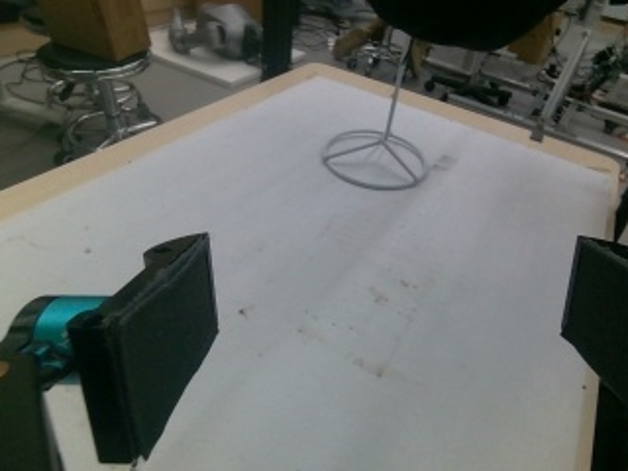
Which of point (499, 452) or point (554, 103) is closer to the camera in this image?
point (499, 452)

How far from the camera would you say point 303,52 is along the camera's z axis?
276.9 cm

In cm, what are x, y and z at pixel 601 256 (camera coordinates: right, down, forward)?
(5.9, 0.4, 8.2)

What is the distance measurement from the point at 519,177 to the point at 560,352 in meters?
0.288

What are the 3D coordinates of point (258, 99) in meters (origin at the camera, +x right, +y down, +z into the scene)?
(-0.085, -0.210, 0.664)

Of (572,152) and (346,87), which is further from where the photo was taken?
(346,87)

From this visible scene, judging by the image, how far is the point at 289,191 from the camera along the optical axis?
0.481 meters

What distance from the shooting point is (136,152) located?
0.520 m

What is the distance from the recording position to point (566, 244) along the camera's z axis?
448mm

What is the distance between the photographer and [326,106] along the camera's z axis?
666 mm

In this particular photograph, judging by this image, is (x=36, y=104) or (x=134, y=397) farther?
(x=36, y=104)

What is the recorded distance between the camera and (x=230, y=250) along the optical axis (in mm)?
402

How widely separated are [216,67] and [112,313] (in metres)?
2.501

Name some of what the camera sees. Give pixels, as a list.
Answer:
- base ring [375,159]

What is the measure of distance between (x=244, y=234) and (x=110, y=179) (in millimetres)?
170

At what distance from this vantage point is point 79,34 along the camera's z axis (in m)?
1.280

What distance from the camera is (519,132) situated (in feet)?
2.180

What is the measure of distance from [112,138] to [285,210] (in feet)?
4.317
